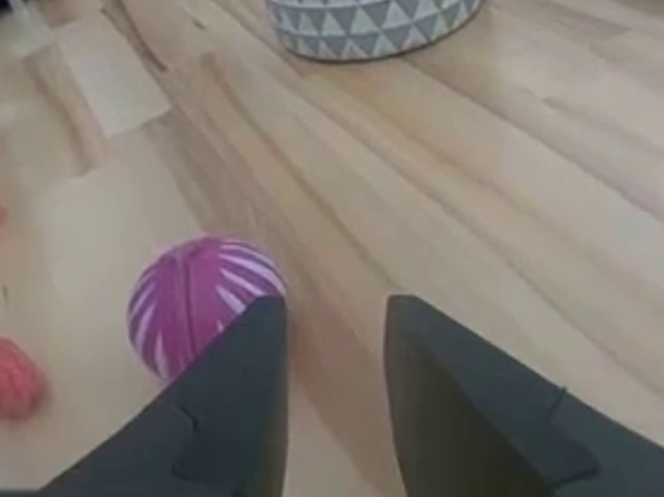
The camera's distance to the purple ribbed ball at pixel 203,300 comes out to 25.2 centimetres.
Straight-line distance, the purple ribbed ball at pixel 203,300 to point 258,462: 18.8 centimetres.
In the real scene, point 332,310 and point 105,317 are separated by 9.5 centimetres, point to point.
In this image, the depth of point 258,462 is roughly 6.8 centimetres.
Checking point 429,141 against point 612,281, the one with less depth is point 612,281.
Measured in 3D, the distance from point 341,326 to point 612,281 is 9.4 centimetres.
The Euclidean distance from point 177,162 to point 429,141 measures 12.8 centimetres.
